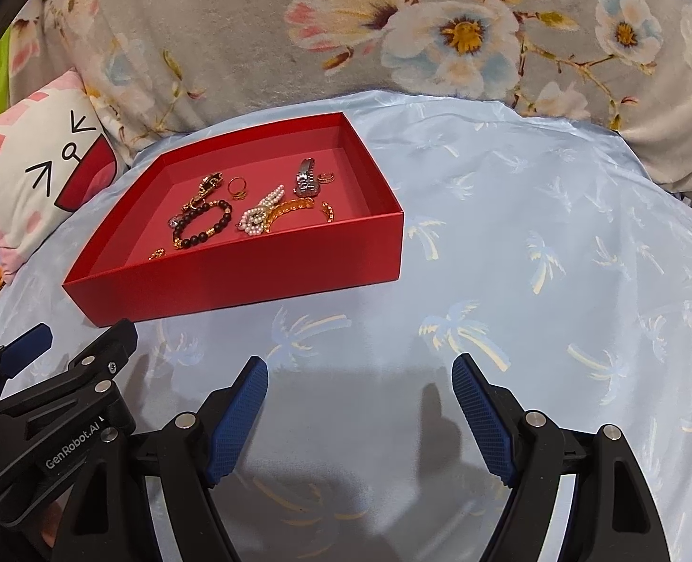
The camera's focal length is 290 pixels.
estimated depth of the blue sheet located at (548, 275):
172 millimetres.
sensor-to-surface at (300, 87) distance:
408 millimetres.
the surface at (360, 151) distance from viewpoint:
238 millimetres.
